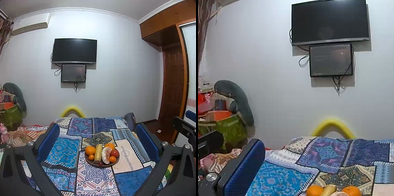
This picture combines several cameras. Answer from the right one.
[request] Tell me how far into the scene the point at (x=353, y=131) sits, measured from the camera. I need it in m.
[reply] It's 1.53 meters away.
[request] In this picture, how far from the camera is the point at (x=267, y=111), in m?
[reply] 1.82 meters.
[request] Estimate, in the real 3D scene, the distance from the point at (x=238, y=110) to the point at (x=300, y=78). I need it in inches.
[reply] My estimate is 31 inches.
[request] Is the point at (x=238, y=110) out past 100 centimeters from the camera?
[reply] yes
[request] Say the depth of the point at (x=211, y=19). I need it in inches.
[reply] Roughly 79 inches from the viewpoint.
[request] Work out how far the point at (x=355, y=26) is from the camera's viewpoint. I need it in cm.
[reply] Roughly 133 centimeters from the viewpoint.
